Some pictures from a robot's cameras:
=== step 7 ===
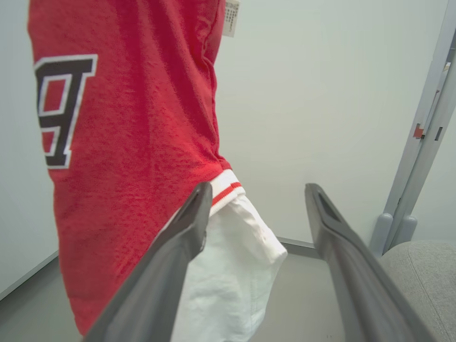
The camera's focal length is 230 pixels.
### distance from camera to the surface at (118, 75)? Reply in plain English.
Somewhere near 13.7 centimeters.

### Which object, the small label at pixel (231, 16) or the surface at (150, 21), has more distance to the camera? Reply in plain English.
the small label at pixel (231, 16)

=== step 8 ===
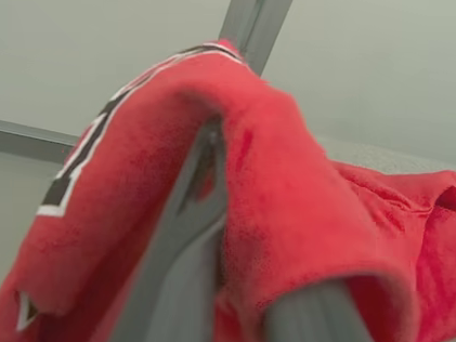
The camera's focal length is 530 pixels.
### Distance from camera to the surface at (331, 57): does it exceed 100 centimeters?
Nope.

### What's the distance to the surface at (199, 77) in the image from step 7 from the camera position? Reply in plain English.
About 14.9 centimeters.

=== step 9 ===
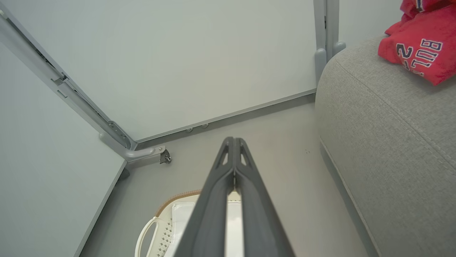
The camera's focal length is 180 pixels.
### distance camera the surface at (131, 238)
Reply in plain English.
The surface at (131, 238) sits about 62.0 centimeters away.

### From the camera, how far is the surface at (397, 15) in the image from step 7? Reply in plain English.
The camera is 46.2 centimeters from the surface at (397, 15) in the image from step 7.

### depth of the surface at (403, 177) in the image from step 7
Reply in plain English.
Around 59.4 centimeters.

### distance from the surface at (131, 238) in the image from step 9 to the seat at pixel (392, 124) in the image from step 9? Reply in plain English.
That's roughly 80.1 centimeters.

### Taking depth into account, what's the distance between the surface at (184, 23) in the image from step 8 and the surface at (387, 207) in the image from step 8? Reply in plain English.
About 45.8 centimeters apart.

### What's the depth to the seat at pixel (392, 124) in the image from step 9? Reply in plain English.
Approximately 22.9 centimeters.

